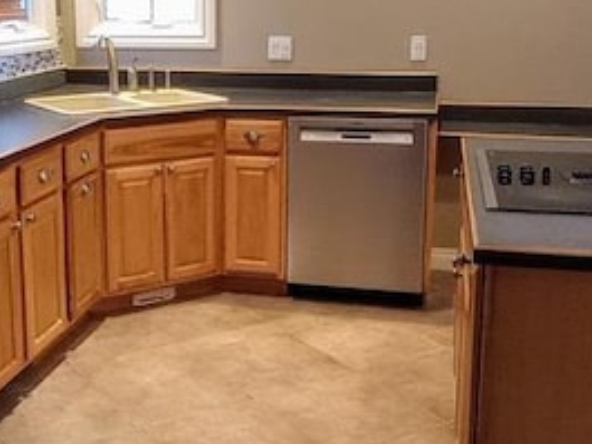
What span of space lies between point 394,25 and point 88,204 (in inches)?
67.7

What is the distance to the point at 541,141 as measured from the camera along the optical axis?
283 centimetres

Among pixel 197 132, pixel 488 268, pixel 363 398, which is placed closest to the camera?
pixel 488 268

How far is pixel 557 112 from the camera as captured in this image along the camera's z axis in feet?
13.8

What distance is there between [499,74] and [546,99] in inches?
9.3

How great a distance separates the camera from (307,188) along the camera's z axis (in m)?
3.89

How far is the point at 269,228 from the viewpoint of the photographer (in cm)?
400

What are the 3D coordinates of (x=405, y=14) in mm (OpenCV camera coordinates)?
(505, -982, 4184)

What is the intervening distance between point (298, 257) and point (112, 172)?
935 millimetres

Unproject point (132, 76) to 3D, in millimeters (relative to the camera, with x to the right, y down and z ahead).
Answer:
(-810, -722, 4246)

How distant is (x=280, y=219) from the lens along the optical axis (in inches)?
156

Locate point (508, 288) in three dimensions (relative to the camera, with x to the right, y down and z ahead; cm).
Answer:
(41, 13, 182)

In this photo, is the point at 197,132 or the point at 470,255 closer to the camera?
the point at 470,255

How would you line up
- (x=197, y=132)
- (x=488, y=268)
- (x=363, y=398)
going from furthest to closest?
1. (x=197, y=132)
2. (x=363, y=398)
3. (x=488, y=268)

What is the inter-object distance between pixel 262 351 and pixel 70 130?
3.77 ft

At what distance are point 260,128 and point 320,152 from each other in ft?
0.95

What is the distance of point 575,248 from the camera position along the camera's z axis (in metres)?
1.76

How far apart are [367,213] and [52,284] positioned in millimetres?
1416

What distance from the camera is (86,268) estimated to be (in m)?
3.51

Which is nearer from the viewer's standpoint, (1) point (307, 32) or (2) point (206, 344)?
(2) point (206, 344)

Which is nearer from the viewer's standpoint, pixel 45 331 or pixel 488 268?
pixel 488 268

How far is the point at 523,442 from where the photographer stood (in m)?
1.90

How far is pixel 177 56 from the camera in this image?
4.38 m
